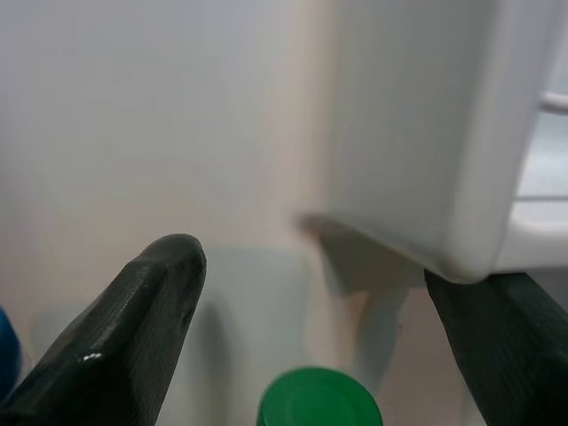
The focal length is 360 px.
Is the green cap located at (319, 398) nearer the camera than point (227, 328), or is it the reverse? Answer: the green cap located at (319, 398)
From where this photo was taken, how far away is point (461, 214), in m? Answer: 0.062 m
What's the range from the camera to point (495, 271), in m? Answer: 0.068 m
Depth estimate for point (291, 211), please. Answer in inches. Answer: 5.0 in
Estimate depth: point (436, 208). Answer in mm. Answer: 66 mm
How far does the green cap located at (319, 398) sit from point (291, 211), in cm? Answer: 6.0 cm
